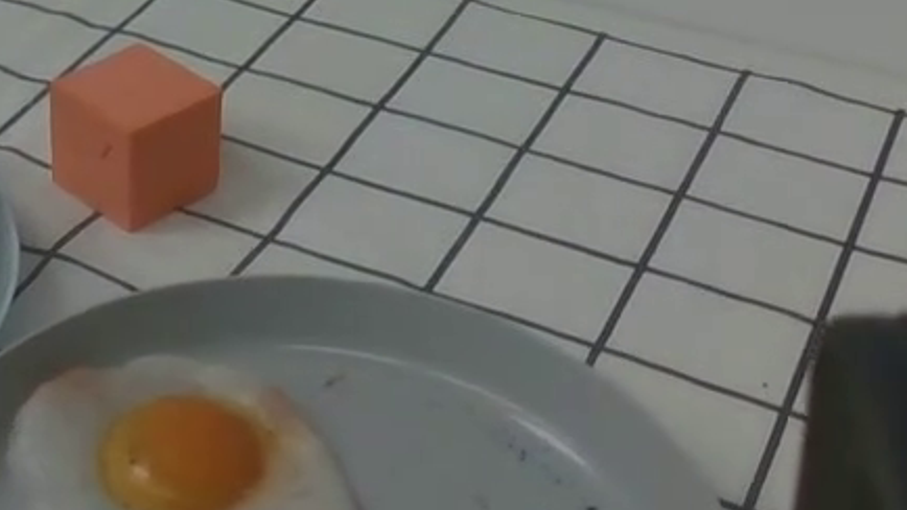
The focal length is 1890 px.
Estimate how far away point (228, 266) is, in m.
0.522
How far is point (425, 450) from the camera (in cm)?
45.5
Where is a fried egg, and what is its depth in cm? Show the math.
Location: (176, 469)
Edge pixels: (15, 485), (347, 485)
Size in pixels = 347 - 15 = 332 px
True size ≈ 7.6 cm
Depth = focal length × true size / size in pixels = 1890 × 7.6 / 332 = 43.3 cm
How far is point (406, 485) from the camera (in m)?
0.445
